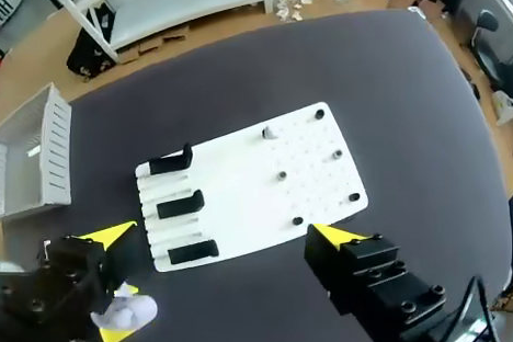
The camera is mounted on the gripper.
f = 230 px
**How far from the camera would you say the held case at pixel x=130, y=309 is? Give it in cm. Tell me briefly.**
The camera sees the held case at pixel x=130, y=309 at a depth of 11.7 centimetres.

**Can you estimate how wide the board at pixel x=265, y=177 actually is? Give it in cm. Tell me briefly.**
The width across the board at pixel x=265, y=177 works out to 16.1 centimetres.

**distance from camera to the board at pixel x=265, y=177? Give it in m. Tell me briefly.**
The board at pixel x=265, y=177 has a depth from the camera of 0.295 metres.

